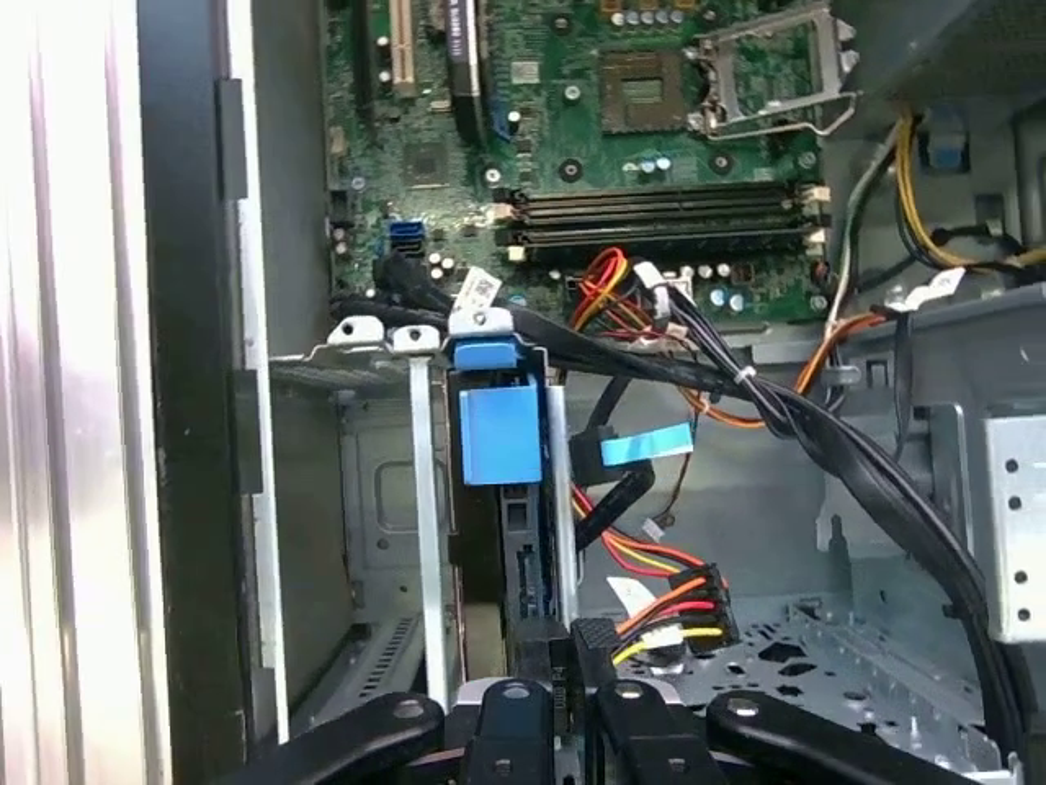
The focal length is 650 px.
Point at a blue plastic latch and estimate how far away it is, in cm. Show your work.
Pixel: (499, 416)
Opposite edges: (498, 388), (503, 483)
Span in the image = √((503 - 498)² + (483 - 388)²) = 95 px
Real span ≈ 2.6 cm
Depth = focal length × real span / span in the image = 650 × 2.6 / 95 = 17.8 cm
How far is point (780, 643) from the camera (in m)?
0.293
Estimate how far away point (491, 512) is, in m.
0.181
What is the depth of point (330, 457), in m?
0.309
